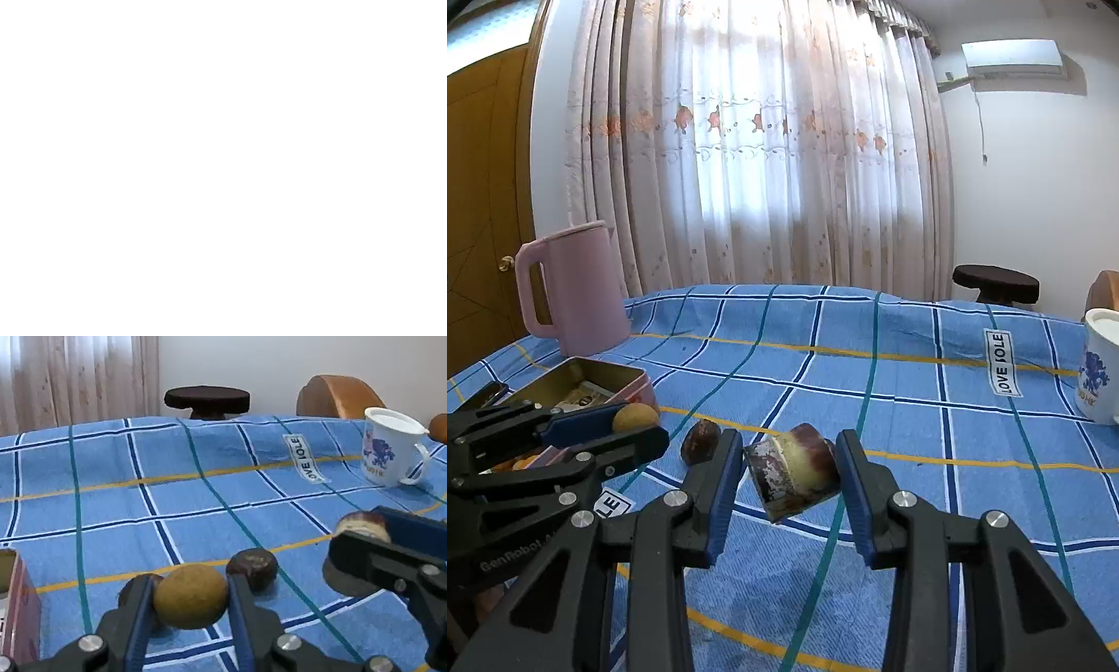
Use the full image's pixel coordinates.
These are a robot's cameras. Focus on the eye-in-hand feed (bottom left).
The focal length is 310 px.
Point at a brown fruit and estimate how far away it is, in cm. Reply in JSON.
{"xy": [191, 602], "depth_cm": 10.6}
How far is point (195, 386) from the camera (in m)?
2.469
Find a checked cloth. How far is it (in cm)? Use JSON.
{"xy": [108, 514], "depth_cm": 31.5}
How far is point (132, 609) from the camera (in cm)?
9.6
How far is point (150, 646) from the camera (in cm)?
18.0
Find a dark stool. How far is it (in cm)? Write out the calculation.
Position in the image: (206, 398)
Edge pixels: (163, 401), (249, 405)
Apparent size = sqrt((249 - 163)**2 + (405 - 401)**2) = 86 px
Physical size ~ 59.6 cm
Depth = focal length * physical size / apparent size = 310 * 59.6 / 86 = 214.8 cm
